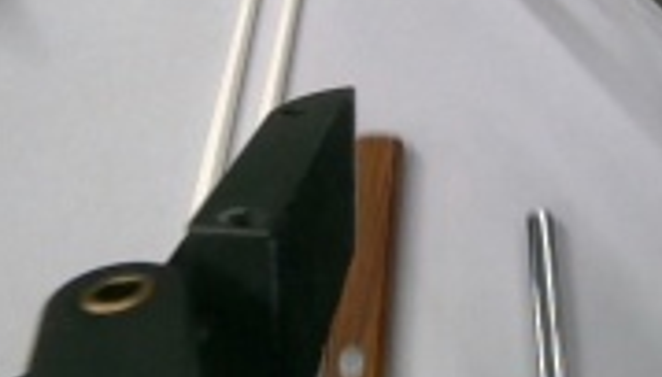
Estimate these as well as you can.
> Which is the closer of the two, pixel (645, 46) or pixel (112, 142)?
pixel (645, 46)
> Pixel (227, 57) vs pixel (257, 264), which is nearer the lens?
pixel (257, 264)
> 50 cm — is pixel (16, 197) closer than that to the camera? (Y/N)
Y
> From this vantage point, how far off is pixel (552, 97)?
21.7 cm
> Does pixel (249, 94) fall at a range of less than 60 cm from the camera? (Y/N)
Y
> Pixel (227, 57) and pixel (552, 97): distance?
10.2 cm
